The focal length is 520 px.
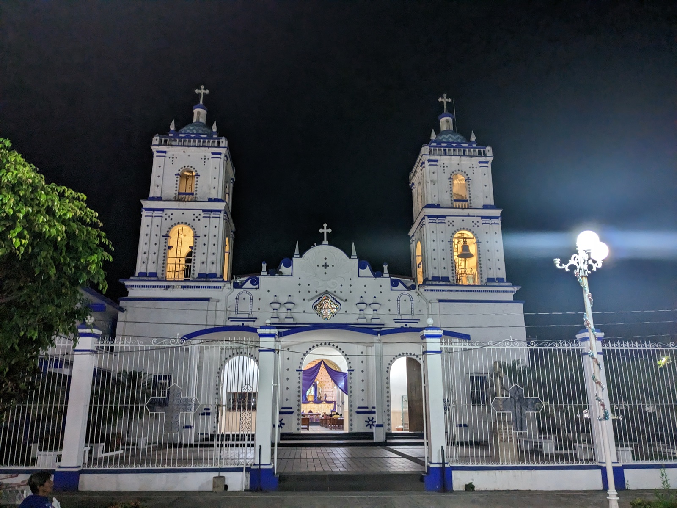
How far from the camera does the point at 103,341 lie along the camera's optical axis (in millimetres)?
10211

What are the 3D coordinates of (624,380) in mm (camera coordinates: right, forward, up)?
(5819, 10594, -2571)

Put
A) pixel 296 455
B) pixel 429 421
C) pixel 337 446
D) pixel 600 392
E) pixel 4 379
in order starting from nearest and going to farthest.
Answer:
pixel 4 379 → pixel 600 392 → pixel 429 421 → pixel 296 455 → pixel 337 446

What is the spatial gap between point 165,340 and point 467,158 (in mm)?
14381

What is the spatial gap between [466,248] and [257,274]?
28.1ft

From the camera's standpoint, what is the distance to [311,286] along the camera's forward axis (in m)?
20.2

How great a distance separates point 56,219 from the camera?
6.59 m

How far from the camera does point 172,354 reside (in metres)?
18.5

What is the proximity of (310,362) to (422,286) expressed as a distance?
5839 millimetres

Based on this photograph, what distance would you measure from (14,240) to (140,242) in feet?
49.0

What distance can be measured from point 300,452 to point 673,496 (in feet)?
30.5

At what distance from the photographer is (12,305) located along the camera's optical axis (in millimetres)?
7027

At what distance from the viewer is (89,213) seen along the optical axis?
7.28 meters

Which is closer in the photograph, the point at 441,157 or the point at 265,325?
the point at 265,325

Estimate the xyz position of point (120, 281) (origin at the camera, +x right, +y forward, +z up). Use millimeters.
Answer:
(-8288, 19812, -1055)

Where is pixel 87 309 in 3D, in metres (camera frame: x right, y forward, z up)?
(-3.79, 7.87, -0.84)

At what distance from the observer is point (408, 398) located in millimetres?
20859

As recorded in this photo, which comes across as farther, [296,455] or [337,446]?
[337,446]

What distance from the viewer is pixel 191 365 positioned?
13297mm

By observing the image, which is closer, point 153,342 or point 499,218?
point 153,342

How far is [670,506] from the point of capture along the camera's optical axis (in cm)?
724

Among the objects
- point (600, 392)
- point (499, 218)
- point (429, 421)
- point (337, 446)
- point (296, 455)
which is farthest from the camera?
point (499, 218)

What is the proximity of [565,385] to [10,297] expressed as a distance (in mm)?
9882
